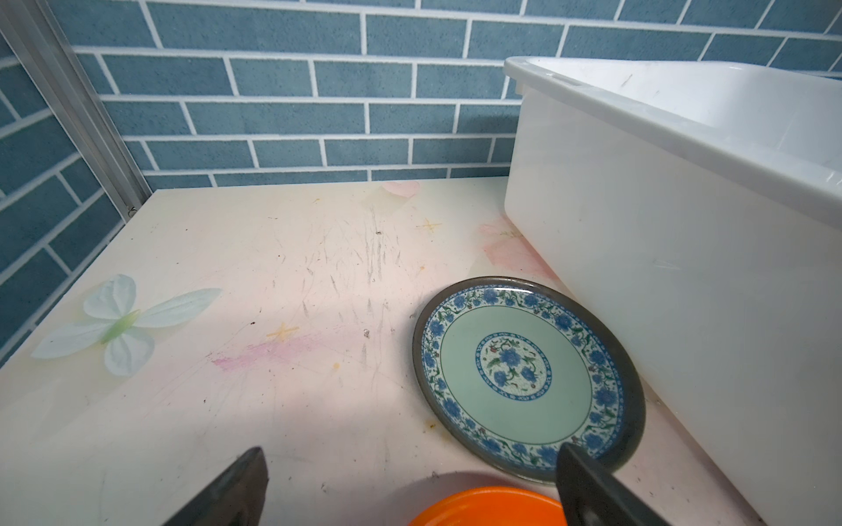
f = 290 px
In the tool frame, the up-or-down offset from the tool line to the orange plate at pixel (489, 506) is 6 cm down.
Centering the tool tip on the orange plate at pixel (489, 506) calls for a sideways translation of 4 cm right.
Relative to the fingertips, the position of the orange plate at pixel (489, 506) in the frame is lower.
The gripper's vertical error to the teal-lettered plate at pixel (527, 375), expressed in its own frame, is 6 cm down.
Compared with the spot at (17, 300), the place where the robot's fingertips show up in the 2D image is lower.
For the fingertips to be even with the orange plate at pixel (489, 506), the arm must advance 2 cm.
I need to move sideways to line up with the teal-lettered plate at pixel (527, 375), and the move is 9 cm right.
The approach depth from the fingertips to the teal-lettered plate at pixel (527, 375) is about 10 cm.
